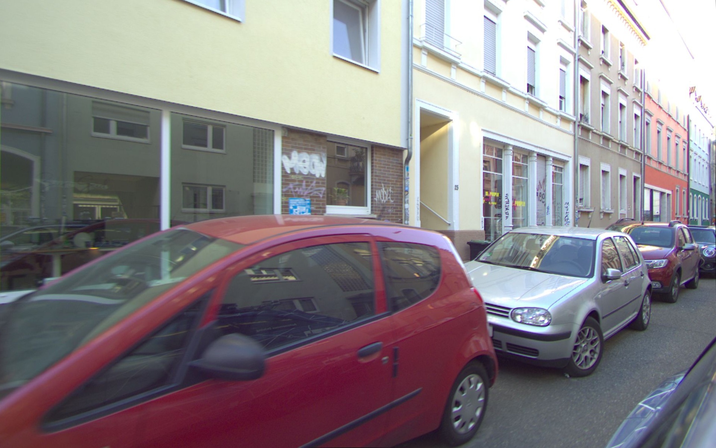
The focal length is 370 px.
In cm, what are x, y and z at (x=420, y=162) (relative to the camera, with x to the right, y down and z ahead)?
(150, -121, 818)

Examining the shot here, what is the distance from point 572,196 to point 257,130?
12.3m

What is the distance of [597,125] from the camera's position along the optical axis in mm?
15250

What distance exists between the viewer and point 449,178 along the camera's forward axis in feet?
30.3

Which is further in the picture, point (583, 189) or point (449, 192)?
point (583, 189)

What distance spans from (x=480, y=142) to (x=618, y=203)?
11.8 meters

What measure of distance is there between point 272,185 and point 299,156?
2.17 feet

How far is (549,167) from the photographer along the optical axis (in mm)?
12943

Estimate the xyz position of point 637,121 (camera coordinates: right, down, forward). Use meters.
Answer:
(15.28, -5.07, 19.87)

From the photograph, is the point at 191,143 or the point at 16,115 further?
the point at 191,143

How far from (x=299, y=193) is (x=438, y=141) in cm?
474

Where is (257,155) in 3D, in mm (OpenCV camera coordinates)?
(-1737, -1125, 6716)

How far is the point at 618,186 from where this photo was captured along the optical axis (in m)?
17.4

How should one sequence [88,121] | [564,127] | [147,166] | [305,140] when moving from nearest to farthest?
[305,140], [88,121], [147,166], [564,127]

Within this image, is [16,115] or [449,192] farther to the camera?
[449,192]

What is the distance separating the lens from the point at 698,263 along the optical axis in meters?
8.51

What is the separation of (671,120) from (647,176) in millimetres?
7941

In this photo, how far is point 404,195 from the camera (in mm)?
7903

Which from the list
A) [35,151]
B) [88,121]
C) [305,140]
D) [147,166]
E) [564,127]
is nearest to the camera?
[305,140]

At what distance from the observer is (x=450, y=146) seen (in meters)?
9.20

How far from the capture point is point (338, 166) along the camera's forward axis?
31.2 ft

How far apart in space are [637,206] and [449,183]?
56.5 feet

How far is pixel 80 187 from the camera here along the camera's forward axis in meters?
8.80
